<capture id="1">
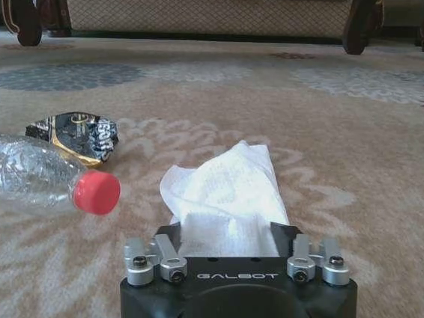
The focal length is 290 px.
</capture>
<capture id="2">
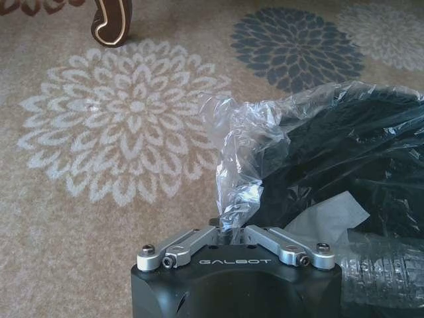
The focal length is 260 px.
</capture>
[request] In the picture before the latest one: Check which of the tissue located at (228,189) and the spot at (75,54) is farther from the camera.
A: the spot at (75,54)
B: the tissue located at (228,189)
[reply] A
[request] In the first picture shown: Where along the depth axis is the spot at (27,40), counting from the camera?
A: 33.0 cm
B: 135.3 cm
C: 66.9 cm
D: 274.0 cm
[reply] B
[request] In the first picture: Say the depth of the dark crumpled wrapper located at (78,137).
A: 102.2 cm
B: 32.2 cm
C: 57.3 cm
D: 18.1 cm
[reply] B
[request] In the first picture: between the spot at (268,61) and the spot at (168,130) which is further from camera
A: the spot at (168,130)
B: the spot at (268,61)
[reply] B
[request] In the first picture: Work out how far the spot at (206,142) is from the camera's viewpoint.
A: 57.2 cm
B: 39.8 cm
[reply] B
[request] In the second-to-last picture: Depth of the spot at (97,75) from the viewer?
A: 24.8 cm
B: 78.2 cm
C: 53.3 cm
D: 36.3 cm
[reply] B
